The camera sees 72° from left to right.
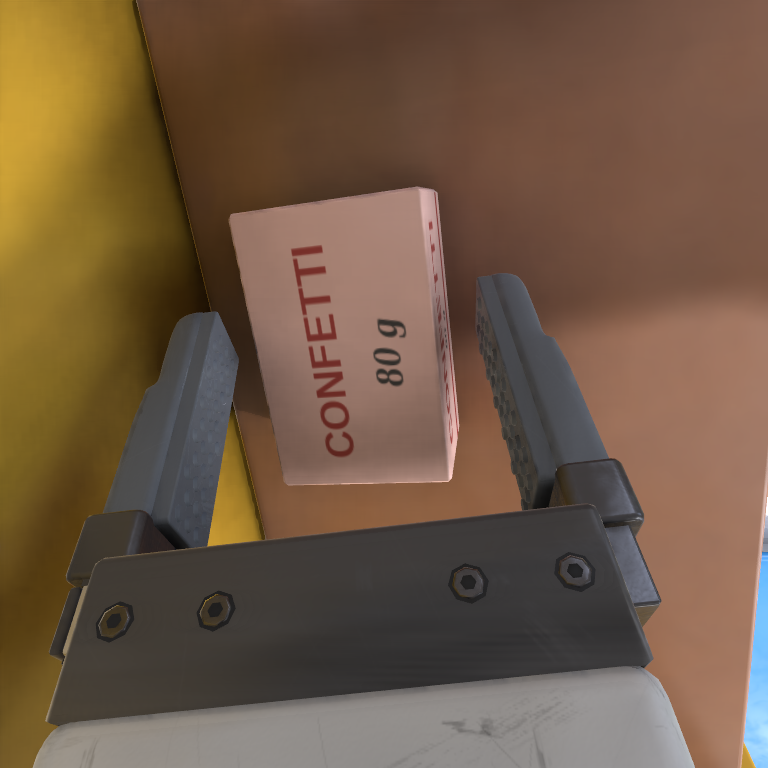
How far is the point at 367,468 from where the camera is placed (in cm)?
13.4

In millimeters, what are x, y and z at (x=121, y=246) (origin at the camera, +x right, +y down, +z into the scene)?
(-66, -35, 132)

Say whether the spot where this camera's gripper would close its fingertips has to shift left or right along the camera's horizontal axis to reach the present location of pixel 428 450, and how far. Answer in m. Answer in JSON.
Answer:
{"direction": "right", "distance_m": 0.019}

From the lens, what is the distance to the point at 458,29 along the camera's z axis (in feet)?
0.423

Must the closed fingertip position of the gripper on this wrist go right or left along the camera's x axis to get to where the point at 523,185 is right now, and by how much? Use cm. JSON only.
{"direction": "right", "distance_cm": 4.5}

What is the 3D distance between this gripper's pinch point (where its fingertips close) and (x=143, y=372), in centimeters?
5.7

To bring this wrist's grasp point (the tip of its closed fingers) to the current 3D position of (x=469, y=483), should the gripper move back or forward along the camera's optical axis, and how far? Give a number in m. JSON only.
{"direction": "forward", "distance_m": 0.040}

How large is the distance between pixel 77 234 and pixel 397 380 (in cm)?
8.0

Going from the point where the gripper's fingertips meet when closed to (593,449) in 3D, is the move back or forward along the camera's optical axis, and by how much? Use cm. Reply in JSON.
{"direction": "back", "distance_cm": 4.3}

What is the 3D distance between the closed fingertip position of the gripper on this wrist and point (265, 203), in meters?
0.050

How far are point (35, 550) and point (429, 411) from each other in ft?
0.283

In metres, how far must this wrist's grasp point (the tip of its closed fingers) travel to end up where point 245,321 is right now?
0.051

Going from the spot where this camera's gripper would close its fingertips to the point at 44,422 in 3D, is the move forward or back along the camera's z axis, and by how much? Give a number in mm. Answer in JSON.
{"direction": "back", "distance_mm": 22}

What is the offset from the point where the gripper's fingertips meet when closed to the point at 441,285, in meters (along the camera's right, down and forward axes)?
(0.023, -0.010, 0.007)

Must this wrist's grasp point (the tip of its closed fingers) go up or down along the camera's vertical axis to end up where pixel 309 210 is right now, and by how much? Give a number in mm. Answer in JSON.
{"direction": "up", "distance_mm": 22}

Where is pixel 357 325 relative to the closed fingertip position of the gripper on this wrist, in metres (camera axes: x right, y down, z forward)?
(0.002, 0.002, -0.007)

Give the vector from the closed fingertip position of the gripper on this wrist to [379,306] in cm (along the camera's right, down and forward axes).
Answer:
(0.7, -0.2, -1.0)

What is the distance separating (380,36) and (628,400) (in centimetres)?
11.8

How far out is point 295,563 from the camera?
0.225ft

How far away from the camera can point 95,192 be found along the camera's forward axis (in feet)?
0.410
